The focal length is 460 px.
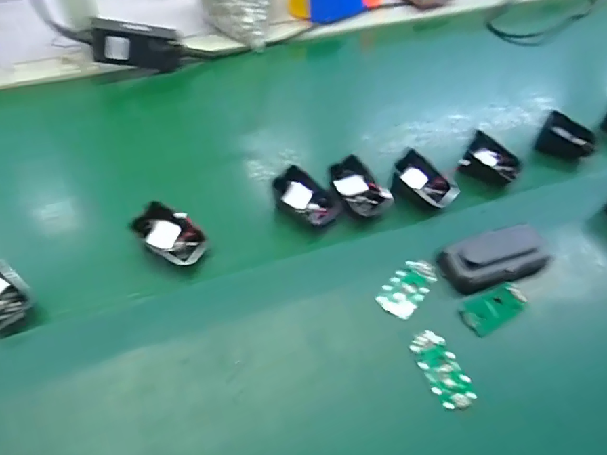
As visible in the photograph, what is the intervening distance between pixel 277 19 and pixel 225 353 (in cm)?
54.7

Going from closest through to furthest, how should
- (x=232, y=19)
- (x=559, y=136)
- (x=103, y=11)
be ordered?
(x=559, y=136)
(x=232, y=19)
(x=103, y=11)

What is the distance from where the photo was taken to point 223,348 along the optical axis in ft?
1.953

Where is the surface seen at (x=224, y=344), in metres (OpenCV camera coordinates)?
(-0.103, 0.153, 0.599)

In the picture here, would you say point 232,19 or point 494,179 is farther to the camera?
point 232,19

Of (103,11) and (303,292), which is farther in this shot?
(103,11)

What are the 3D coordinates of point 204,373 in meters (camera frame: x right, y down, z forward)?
(-0.122, 0.181, 0.567)

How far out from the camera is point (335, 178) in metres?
0.486

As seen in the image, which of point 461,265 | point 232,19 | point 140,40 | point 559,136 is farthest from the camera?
point 232,19

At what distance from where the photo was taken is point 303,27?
0.737 meters

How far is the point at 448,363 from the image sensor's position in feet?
1.272

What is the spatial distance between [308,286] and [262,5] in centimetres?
43.4

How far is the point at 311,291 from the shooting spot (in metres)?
0.616

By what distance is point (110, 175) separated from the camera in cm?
80.7

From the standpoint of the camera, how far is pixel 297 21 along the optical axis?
2.454ft

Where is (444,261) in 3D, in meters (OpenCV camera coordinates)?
(0.135, 0.033, 0.439)

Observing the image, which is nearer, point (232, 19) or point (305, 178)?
point (305, 178)

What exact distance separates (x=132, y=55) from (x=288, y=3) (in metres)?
0.305

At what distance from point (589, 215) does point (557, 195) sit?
0.145 ft

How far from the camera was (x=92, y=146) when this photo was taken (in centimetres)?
76.4

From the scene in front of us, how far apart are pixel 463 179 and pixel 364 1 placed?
1.333 ft

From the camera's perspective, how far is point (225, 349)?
0.597m

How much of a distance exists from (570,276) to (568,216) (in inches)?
2.60
